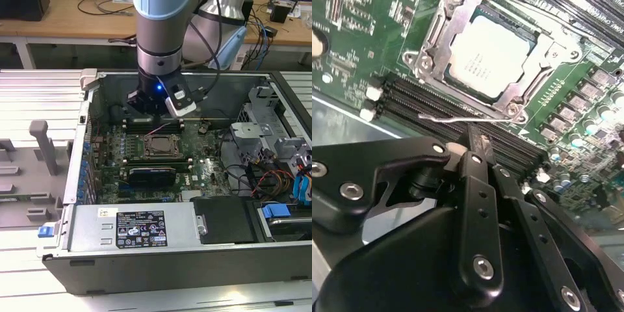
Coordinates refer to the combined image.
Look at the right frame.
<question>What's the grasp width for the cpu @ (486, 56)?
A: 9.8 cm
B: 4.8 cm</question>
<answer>B</answer>
